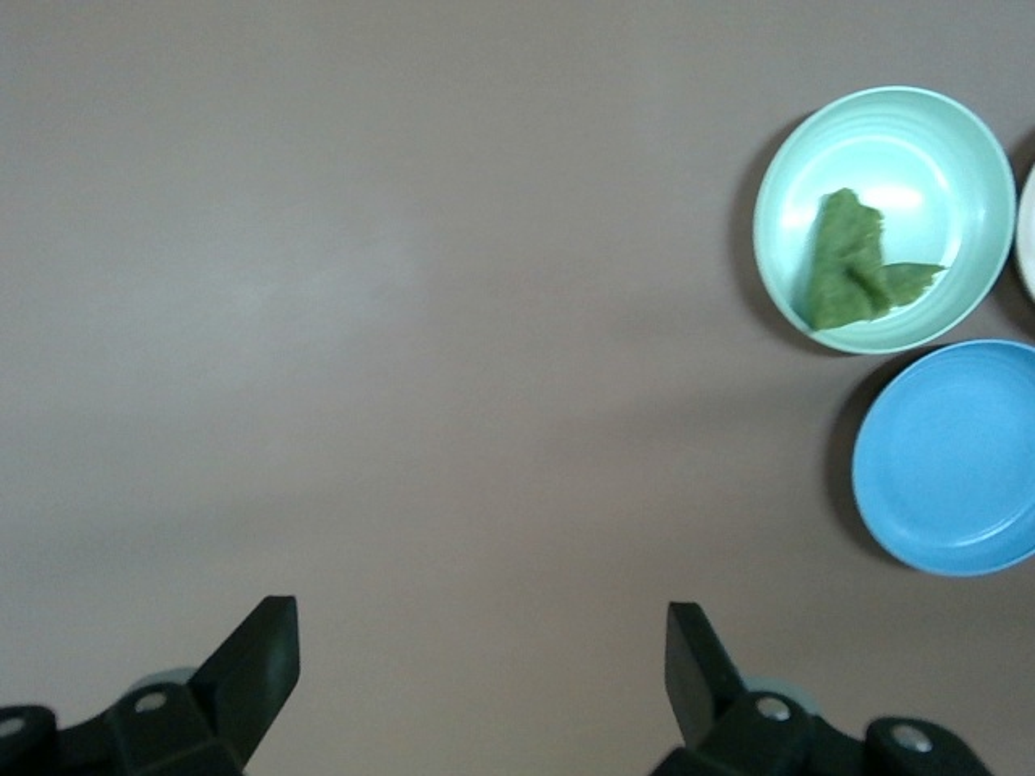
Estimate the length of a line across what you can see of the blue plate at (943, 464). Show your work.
Real size ~ 18.6 cm
Opposite edges: (943, 348), (943, 573)
Size in pixels = 573 - 348 = 225 px
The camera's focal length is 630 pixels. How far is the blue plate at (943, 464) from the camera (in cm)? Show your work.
Depth = focal length * real size / size in pixels = 630 * 18.6 / 225 = 52.1 cm
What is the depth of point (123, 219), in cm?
49.1
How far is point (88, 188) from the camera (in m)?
0.487
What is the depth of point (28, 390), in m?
0.509
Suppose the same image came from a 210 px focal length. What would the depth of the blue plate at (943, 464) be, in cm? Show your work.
Depth = focal length * real size / size in pixels = 210 * 18.6 / 225 = 17.4 cm
